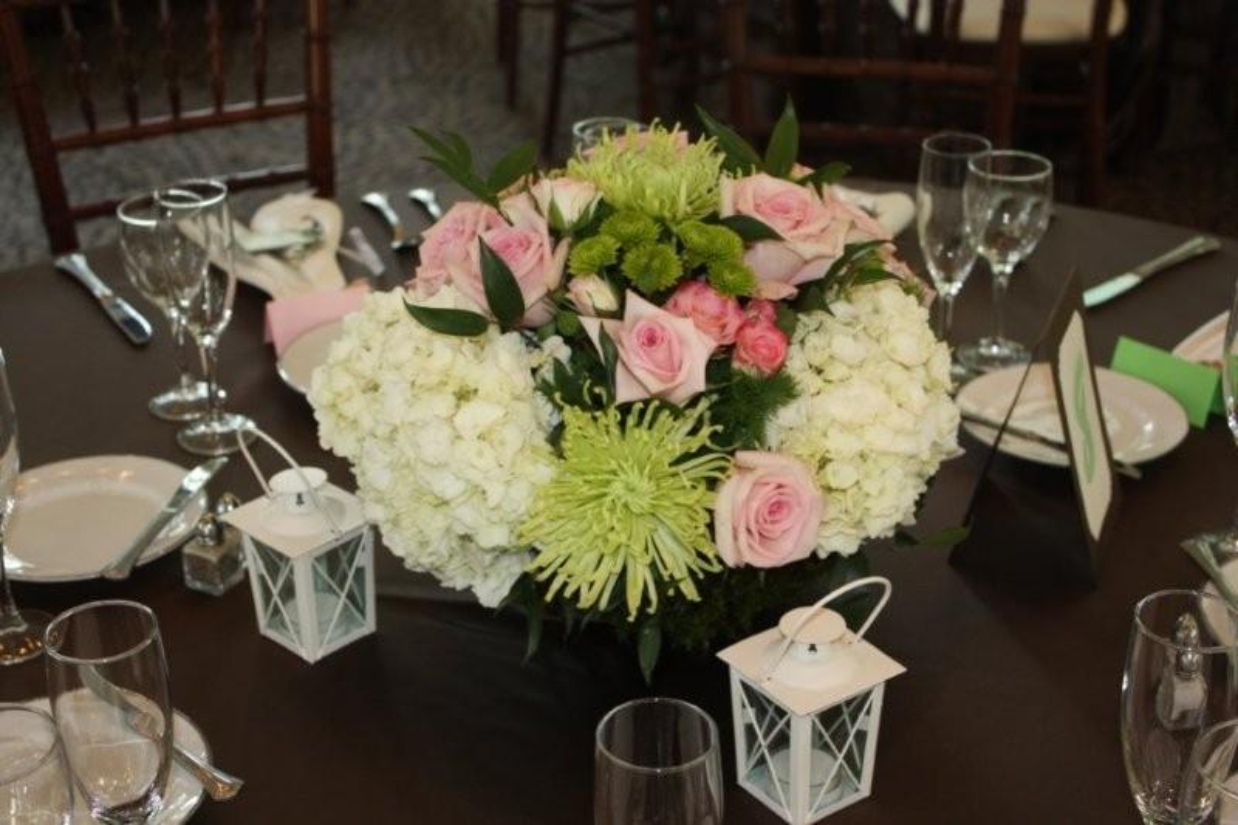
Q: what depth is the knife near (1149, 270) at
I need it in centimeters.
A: approximately 204.9 cm
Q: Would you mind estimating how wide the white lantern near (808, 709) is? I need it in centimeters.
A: approximately 8.3 cm
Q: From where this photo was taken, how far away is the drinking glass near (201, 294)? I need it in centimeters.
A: approximately 182.3 cm
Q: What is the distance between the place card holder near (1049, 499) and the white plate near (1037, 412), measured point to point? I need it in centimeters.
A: approximately 9.4 cm
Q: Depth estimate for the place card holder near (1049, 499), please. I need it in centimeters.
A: approximately 173.6 cm
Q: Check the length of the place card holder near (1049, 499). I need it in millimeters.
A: approximately 202 mm
